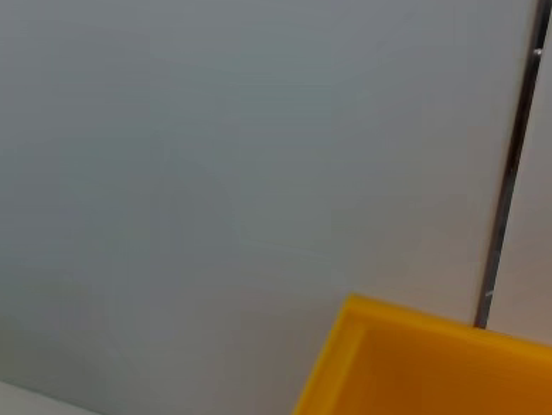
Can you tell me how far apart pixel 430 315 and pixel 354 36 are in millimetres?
112

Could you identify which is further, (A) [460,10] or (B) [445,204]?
(B) [445,204]

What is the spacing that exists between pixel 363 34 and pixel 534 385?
0.139m

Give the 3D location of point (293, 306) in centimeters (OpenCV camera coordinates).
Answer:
(0.7, 4.0, 34.3)

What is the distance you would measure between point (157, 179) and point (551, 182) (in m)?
0.142

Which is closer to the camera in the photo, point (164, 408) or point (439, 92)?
point (439, 92)

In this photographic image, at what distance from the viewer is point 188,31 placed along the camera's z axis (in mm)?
288

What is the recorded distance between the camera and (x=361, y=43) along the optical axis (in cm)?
27.0

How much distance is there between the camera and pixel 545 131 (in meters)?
0.272

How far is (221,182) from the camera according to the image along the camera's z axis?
1.047 feet

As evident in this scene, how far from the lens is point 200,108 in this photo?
0.996ft

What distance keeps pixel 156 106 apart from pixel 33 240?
9.6cm

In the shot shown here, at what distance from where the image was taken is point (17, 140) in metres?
0.334

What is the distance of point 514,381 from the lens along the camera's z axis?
1.016 ft

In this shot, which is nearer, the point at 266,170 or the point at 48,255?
the point at 266,170

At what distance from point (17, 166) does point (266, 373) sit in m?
0.136

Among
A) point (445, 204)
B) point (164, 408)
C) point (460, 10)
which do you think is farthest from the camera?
point (164, 408)

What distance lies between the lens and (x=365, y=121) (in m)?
0.285

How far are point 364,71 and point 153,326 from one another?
16.3 cm

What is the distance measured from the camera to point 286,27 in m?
0.276

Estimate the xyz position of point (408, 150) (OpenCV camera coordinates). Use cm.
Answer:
(4.4, -1.9, 28.7)

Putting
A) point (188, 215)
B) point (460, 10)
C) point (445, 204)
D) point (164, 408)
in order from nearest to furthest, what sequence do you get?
point (460, 10) < point (445, 204) < point (188, 215) < point (164, 408)

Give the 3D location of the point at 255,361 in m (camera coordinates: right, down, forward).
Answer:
(-0.009, 0.067, 0.368)
